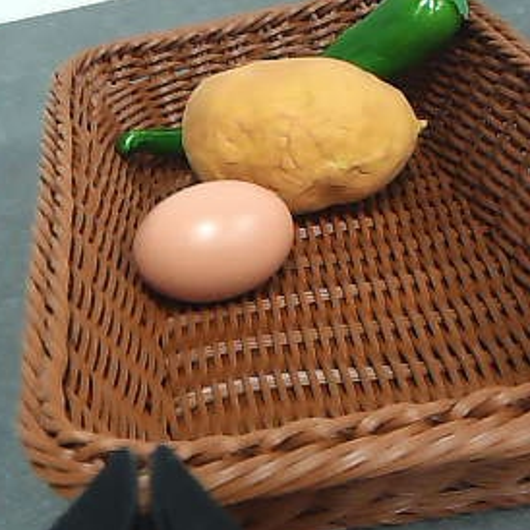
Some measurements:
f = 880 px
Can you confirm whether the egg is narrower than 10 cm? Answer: Yes
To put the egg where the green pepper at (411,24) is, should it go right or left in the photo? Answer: Right
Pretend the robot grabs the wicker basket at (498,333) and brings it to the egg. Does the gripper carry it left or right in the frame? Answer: Left
